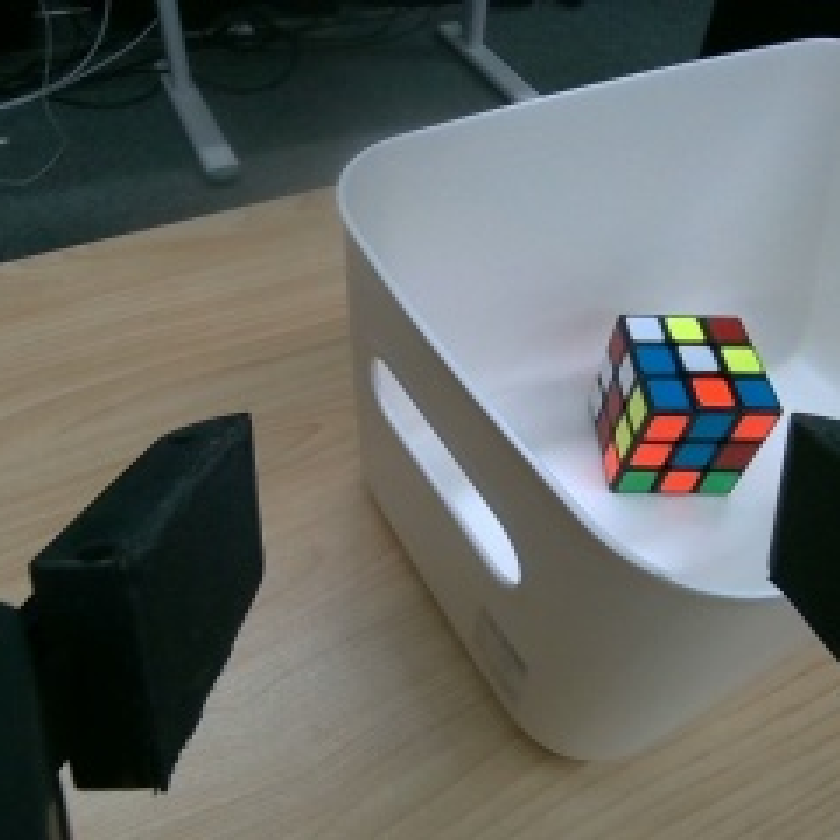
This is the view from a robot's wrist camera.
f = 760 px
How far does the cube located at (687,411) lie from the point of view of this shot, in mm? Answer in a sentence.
Measured from the camera, the cube located at (687,411) is 297 mm away.
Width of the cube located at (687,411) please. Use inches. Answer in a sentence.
The width across the cube located at (687,411) works out to 3.2 in.
